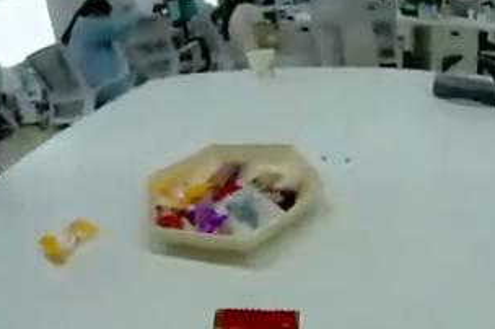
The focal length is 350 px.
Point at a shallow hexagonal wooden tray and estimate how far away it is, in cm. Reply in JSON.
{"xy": [197, 168], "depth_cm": 46.8}
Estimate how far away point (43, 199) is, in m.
0.500
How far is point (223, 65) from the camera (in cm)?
224.5
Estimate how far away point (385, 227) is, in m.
0.341
